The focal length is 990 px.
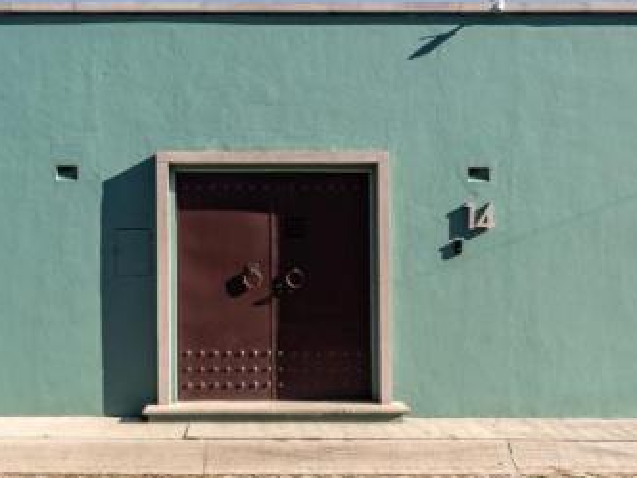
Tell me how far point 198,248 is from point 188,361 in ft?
3.01

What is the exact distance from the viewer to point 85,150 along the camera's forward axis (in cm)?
781

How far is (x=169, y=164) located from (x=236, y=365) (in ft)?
5.60

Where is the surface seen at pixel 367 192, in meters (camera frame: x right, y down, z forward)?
(0.35, -0.37, 8.08)

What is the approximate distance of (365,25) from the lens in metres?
8.03

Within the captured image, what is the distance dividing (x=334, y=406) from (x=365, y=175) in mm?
1849

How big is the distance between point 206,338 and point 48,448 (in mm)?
1673

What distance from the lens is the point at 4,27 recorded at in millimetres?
7792

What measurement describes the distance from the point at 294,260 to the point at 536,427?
2.25 meters

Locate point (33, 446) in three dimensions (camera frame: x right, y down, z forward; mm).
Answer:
(-2014, 1449, 6795)

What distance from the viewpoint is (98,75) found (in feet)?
25.7

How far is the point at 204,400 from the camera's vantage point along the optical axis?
7.94 m

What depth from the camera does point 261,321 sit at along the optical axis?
316 inches

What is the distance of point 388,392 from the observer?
790cm

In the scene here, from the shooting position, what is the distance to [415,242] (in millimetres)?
8027

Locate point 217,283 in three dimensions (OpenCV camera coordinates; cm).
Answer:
(-85, 36, 799)

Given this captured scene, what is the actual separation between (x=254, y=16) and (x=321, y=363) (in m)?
2.85

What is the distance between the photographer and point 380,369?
7909 millimetres
